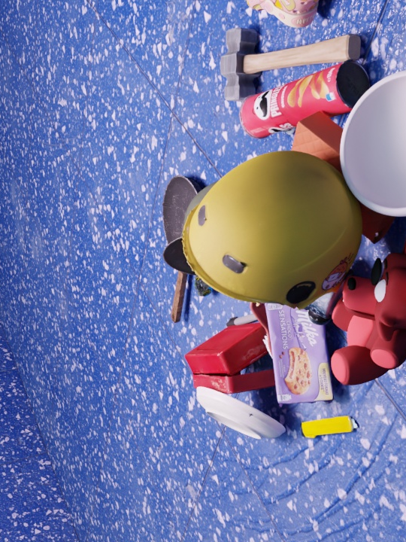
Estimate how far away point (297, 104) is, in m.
1.00
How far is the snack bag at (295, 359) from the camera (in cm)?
112.1
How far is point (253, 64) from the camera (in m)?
1.05
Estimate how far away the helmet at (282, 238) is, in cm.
88.5
